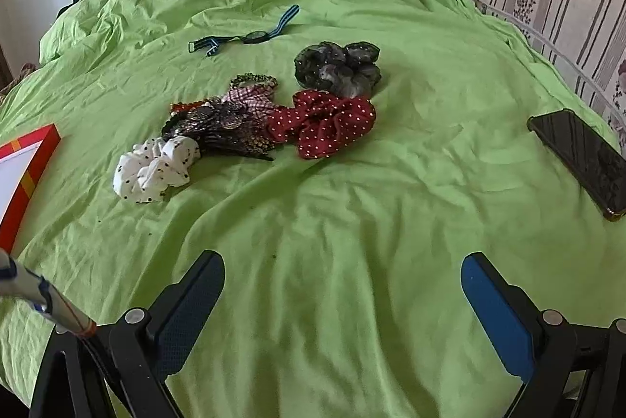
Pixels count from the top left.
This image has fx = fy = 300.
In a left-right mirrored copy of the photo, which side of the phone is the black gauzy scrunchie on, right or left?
right
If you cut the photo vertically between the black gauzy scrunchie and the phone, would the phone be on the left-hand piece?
no
